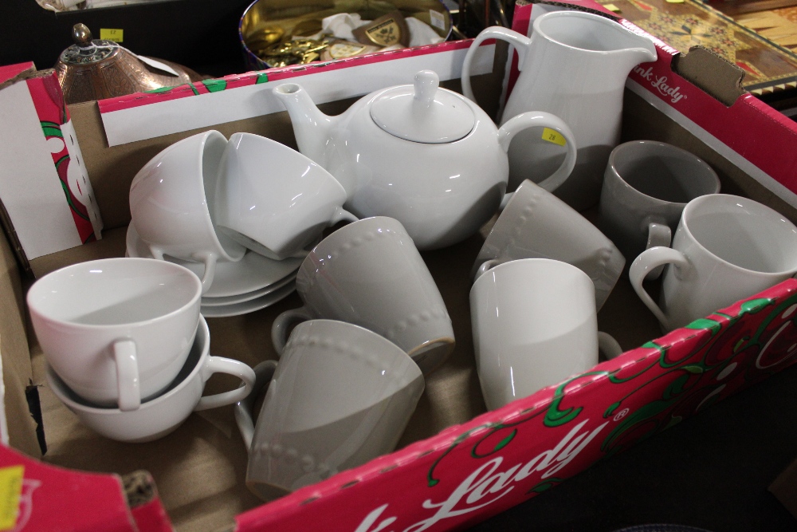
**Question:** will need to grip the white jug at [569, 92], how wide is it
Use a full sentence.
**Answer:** The true width of the white jug at [569, 92] is 15.9 cm.

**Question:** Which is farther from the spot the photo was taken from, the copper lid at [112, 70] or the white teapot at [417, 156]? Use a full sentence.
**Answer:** Between the copper lid at [112, 70] and the white teapot at [417, 156], the more distant from the lens is the copper lid.

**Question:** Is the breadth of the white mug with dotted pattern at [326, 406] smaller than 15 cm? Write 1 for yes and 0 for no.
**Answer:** 1

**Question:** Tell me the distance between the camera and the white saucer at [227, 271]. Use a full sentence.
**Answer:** The z-distance from the camera to the white saucer at [227, 271] is 62.2 cm.

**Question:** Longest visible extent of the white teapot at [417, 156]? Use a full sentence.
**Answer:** Judging from the image, the white teapot at [417, 156] is about 20.8 cm long.

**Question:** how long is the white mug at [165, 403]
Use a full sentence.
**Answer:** The maximum extent of the white mug at [165, 403] is roughly 11.3 cm.

